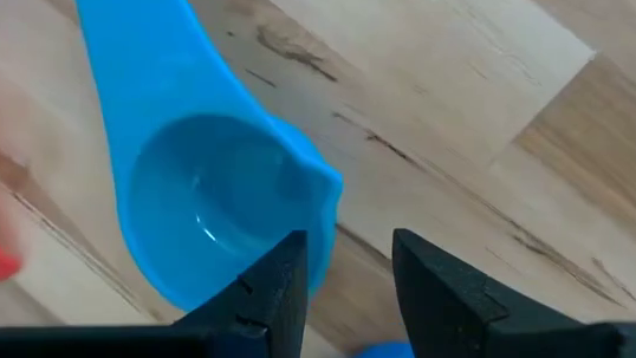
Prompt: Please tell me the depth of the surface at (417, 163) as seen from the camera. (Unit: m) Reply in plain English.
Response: I'd say 0.125 m.

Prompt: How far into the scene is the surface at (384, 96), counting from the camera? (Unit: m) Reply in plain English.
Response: Estimated at 0.123 m.

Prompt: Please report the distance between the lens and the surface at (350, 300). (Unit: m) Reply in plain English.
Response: Its depth is about 0.144 m.

